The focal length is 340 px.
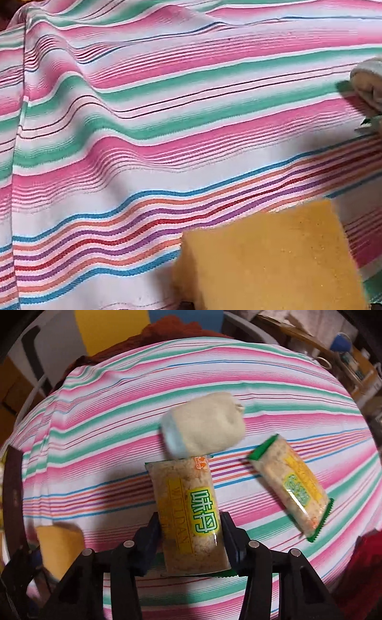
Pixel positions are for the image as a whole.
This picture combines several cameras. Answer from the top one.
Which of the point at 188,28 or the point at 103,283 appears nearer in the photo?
the point at 103,283

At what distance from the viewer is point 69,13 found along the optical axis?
0.320 m

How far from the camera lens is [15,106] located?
219mm

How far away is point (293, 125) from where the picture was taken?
0.202m

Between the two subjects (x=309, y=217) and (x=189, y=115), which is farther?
(x=189, y=115)

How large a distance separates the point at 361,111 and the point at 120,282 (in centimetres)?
19.0

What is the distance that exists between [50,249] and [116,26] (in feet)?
0.721

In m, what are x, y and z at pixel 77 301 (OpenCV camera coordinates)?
(-0.048, 0.055, 0.122)

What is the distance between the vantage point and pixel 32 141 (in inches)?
7.37

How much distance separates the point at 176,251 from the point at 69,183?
6.8 centimetres

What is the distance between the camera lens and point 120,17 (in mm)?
305

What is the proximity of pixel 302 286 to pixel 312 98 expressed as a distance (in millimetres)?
162

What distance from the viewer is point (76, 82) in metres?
0.210

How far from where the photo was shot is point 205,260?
0.099 m

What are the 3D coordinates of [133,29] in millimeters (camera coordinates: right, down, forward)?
(-56, -112, 288)

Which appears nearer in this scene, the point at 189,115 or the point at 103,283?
the point at 103,283

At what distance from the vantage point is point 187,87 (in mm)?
227

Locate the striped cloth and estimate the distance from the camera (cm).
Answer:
[93, 120], 18.7 cm
